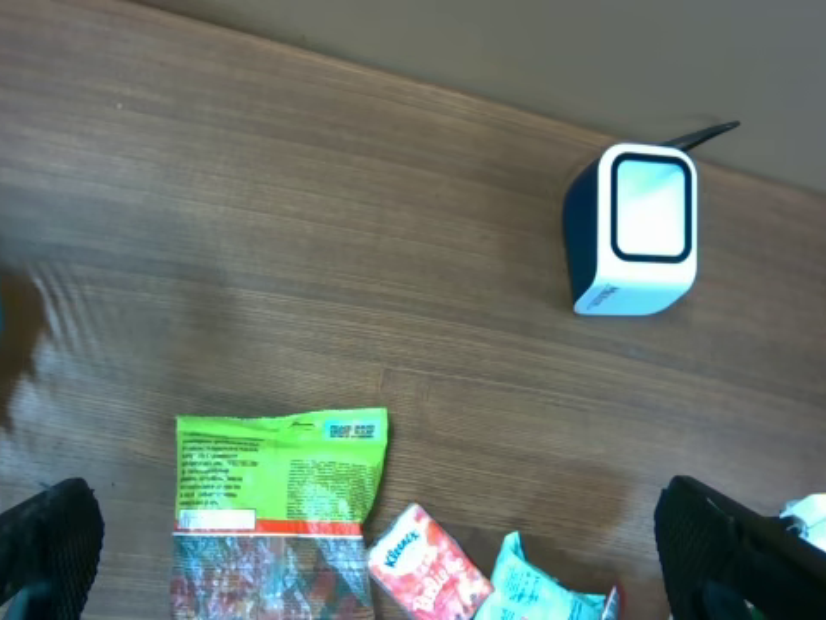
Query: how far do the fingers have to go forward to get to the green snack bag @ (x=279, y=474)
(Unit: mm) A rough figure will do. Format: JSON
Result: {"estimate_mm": 209}
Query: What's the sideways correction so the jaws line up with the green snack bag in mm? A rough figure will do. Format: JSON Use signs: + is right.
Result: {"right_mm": -66}
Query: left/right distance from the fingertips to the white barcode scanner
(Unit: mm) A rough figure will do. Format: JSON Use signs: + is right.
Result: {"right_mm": 192}
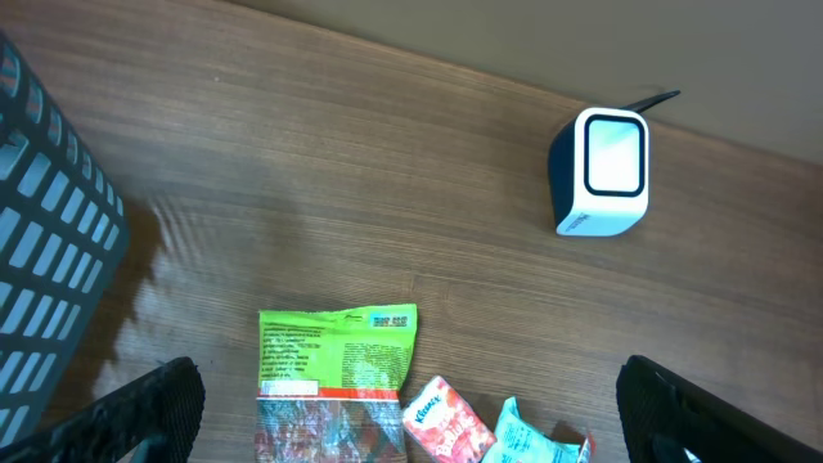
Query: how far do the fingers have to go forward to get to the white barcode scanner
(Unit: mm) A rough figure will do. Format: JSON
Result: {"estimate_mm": 351}
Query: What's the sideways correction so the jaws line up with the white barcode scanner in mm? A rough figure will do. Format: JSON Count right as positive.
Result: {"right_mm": 192}
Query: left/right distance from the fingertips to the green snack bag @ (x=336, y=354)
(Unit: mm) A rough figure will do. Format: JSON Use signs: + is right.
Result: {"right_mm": -66}
